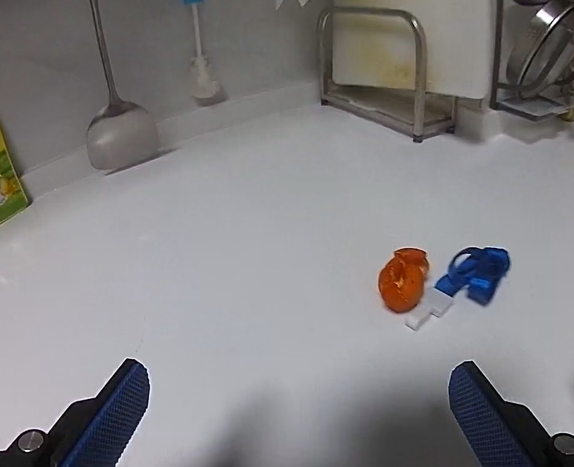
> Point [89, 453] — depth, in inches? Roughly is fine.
It's about 3in away.
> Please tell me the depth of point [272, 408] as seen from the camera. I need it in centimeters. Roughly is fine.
Its depth is about 19cm.
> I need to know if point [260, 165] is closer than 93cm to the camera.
Yes
